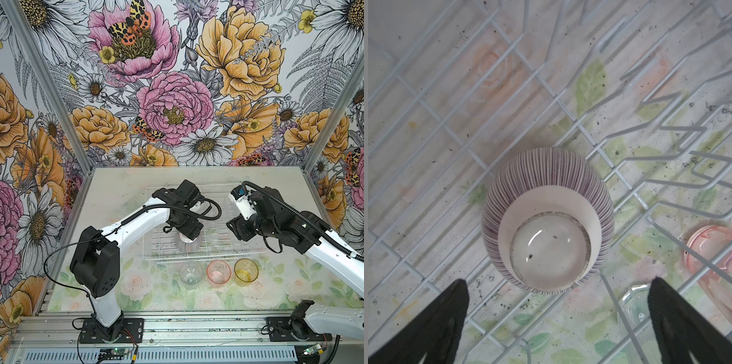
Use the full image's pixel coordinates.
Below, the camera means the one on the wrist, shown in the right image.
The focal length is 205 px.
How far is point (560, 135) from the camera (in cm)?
19.7
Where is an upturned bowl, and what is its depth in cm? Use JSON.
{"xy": [546, 217], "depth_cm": 11.9}
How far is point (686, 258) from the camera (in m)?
0.220
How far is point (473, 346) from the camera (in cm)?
22.0
